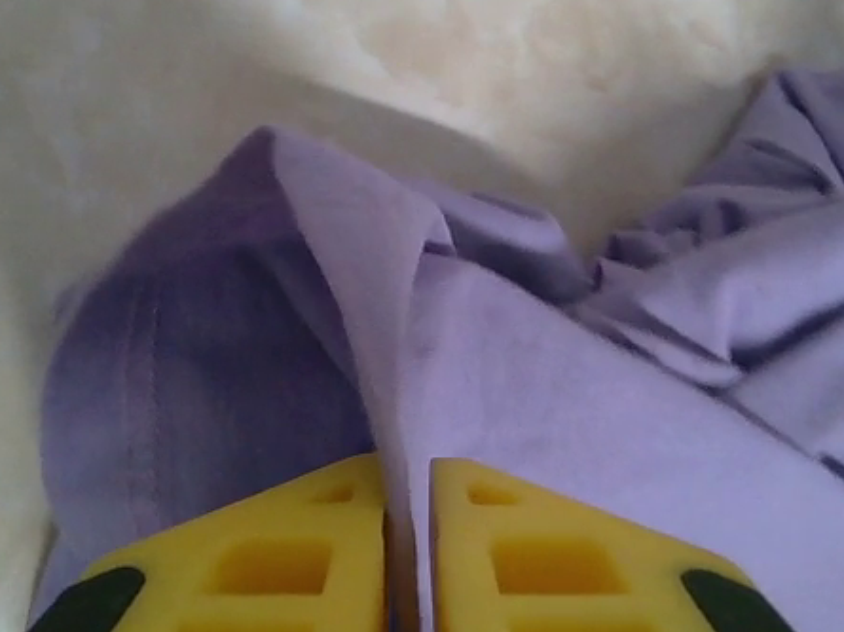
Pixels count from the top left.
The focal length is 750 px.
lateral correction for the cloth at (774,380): right
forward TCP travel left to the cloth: 3 inches
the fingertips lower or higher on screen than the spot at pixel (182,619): higher
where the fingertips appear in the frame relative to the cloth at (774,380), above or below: below
